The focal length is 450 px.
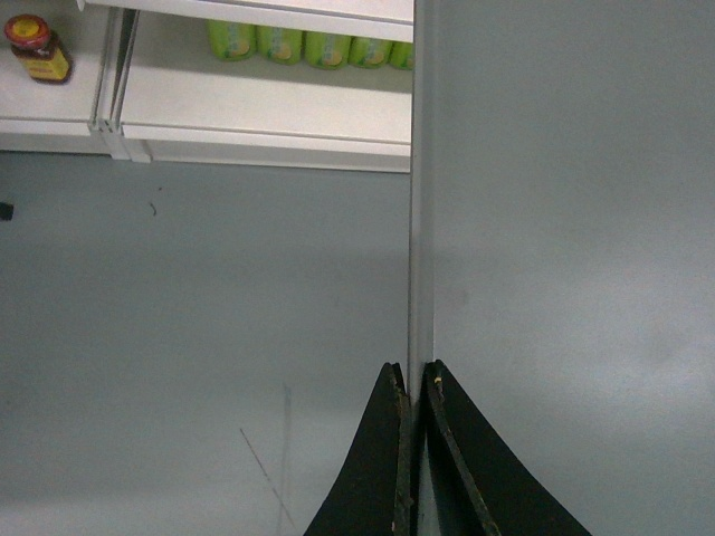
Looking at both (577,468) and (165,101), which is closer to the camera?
(577,468)

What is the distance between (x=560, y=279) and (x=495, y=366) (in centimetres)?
3.0

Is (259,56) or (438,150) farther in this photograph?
(259,56)

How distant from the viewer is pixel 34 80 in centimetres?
86.7

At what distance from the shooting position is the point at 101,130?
0.912 m

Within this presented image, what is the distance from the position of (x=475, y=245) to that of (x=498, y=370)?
3.1 cm

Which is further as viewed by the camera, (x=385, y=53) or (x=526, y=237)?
(x=385, y=53)

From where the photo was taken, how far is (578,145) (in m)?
0.129

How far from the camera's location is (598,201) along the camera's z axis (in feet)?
0.411

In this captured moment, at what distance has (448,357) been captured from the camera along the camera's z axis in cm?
11.0

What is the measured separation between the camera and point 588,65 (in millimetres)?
135

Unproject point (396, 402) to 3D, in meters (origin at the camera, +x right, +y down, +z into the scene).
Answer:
(0.005, 0.023, 0.083)

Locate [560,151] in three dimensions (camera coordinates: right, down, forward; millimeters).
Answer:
(54, -36, 127)

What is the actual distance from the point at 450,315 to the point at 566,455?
1.71 inches

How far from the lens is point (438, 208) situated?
4.50 inches

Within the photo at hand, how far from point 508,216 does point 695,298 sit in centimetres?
5.8

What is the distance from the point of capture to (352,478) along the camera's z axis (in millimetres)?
68

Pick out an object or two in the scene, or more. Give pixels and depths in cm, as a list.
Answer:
- tray [559, 223]: 12.1 cm
- red-lidded jar [34, 50]: 81.7 cm
